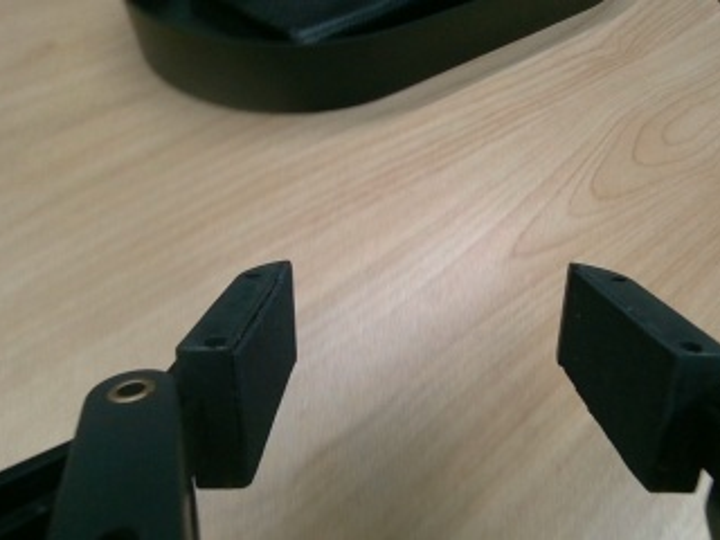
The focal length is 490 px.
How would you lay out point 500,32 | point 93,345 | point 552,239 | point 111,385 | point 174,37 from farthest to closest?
1. point 500,32
2. point 174,37
3. point 552,239
4. point 93,345
5. point 111,385

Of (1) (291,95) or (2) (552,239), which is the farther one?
(1) (291,95)

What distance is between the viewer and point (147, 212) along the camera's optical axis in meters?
0.17

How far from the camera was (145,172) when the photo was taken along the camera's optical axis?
0.18 metres

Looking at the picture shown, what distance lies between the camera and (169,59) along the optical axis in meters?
0.20

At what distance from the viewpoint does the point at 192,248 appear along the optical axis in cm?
16.0

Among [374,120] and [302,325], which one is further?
[374,120]

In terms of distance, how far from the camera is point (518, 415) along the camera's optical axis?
127 mm

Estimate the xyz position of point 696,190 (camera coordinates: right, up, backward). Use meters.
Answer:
(0.128, 0.031, -0.179)

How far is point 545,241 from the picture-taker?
163 millimetres

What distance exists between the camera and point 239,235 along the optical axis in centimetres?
16.4

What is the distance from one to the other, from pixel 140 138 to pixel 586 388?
7.08 inches

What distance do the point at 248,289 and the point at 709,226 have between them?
0.17 meters

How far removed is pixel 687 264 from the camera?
15.7 centimetres

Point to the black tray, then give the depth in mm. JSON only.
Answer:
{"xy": [356, 57], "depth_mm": 192}

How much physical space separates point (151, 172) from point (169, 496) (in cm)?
15.5

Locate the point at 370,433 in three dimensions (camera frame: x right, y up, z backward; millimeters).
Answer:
(3, -42, -124)

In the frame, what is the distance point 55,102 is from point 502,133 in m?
0.19
